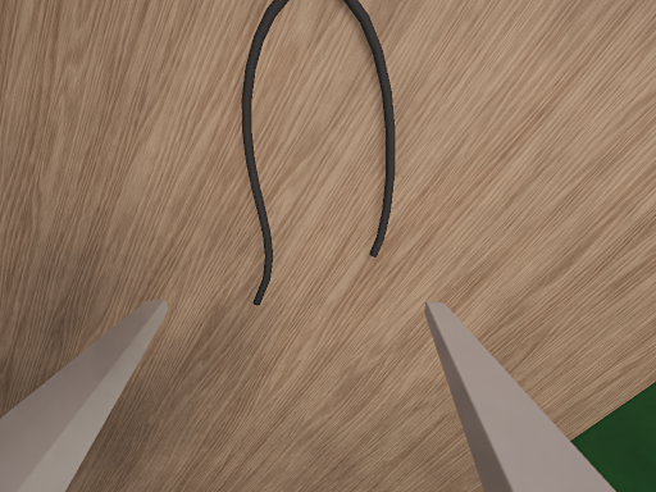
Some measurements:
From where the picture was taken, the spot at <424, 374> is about 32.3 centimetres away.
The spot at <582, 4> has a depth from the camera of 19.6 centimetres.
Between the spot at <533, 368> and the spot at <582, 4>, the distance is 27.2 centimetres.
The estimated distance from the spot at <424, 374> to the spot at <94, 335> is 28.8 centimetres.
